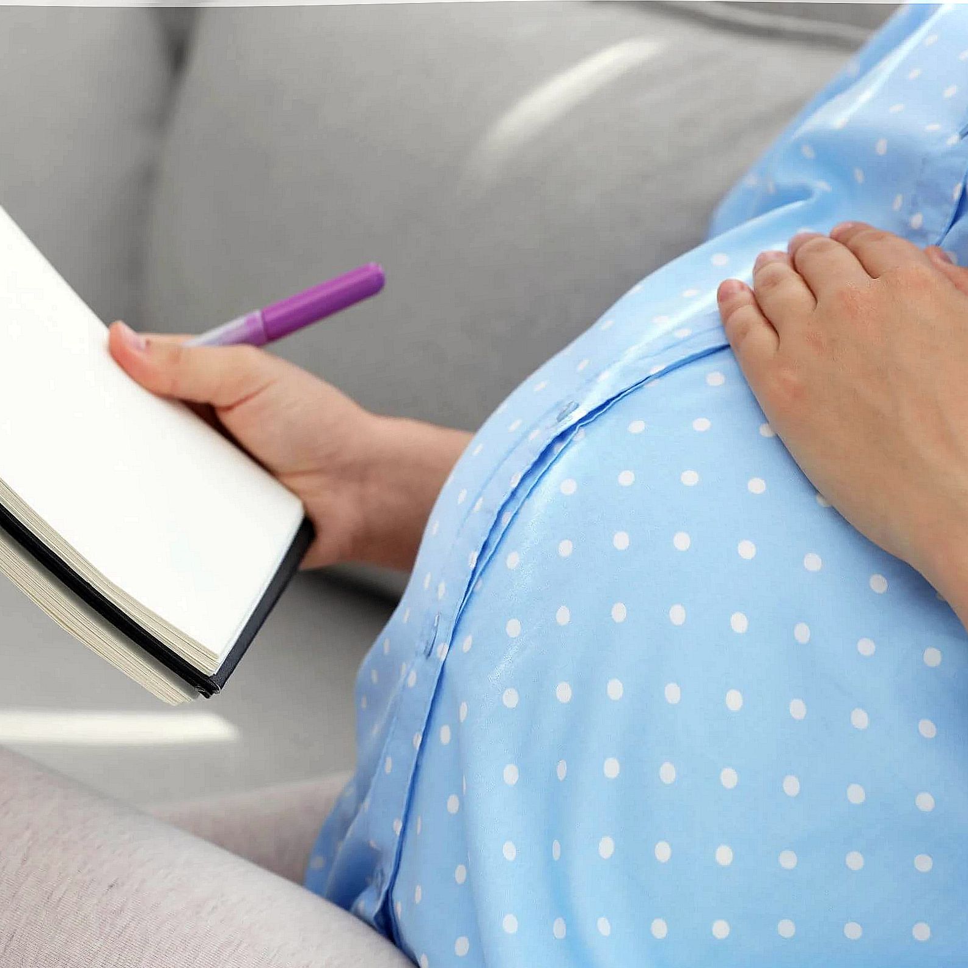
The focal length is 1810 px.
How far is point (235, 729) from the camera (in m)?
0.817
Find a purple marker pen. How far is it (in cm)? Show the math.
Location: (297, 310)
Endpoints: (184, 345), (385, 275)
Span in the image = sqrt((385 - 184)^2 + (345 - 275)^2) = 213 px
Real span: about 8.8 cm
Depth = focal length * real span / span in the image = 1810 * 8.8 / 213 = 74.8 cm
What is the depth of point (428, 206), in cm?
87.0
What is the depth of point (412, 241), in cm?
87.4
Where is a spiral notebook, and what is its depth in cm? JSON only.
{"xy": [33, 425], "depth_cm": 56.0}
